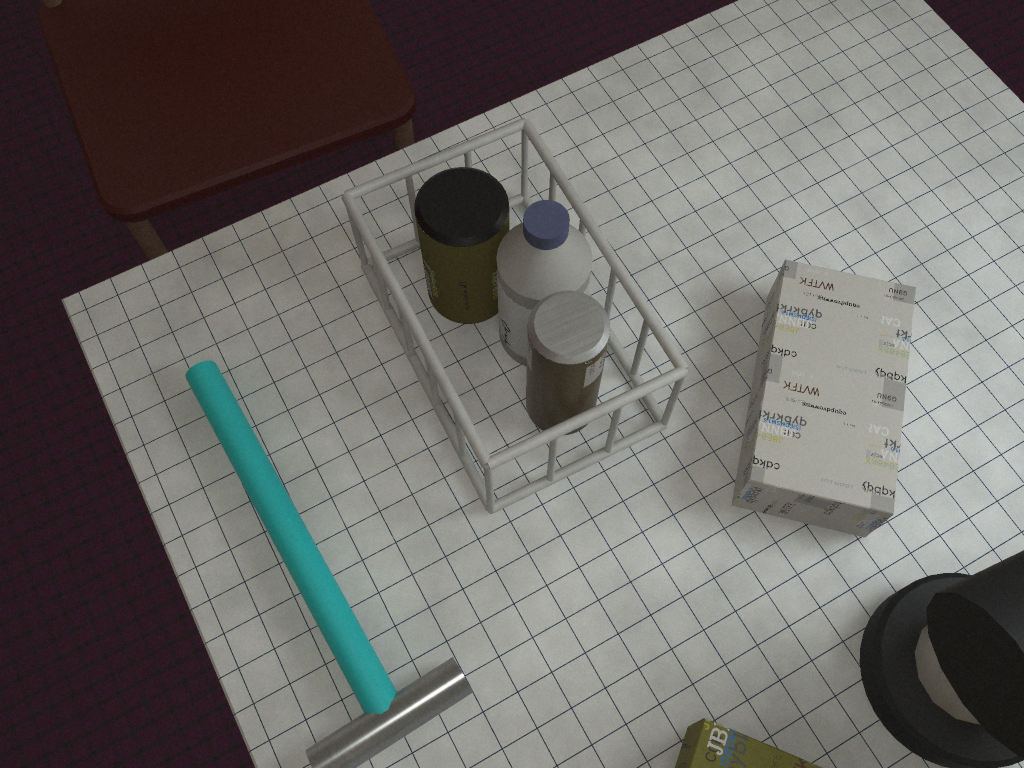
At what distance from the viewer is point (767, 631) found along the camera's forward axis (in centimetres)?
67.0

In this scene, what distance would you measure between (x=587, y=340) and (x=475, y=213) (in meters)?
0.13

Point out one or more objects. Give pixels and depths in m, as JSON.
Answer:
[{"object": "bottle", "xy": [537, 269], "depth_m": 0.641}]

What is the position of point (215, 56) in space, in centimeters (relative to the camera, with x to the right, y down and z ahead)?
(-41.1, -45.4, 134.2)

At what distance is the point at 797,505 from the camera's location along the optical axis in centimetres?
67.3

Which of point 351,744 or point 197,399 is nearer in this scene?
point 351,744

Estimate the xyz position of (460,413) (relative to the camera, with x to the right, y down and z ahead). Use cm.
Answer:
(-3.3, 1.9, 62.5)

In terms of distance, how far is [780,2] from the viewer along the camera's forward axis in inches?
35.68

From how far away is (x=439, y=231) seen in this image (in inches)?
26.02

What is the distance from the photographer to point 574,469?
2.329 feet

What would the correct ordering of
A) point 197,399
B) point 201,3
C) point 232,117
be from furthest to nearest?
point 201,3 → point 232,117 → point 197,399

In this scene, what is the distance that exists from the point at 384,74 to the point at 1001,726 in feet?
3.62

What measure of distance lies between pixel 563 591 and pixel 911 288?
1.109 feet

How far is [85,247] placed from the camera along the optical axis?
1.76 m

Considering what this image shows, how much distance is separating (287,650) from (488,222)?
1.066 feet

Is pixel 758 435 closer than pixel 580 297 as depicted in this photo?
No

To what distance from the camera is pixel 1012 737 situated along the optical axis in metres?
0.51

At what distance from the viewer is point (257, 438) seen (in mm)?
716
